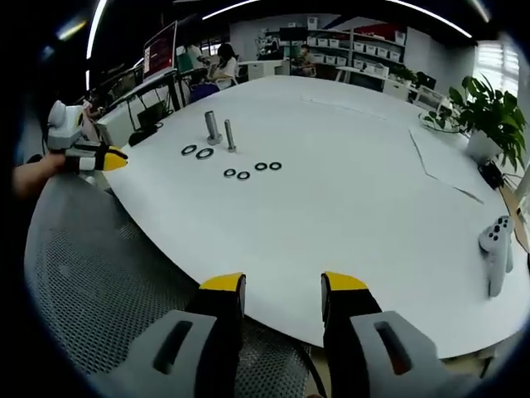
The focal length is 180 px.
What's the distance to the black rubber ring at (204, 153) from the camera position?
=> Close to 308 mm.
